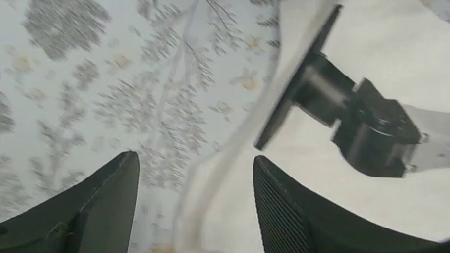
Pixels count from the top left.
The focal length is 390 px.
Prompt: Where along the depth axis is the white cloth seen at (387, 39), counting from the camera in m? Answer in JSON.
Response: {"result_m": 0.27}

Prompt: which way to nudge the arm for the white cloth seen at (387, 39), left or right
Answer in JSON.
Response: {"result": "right"}

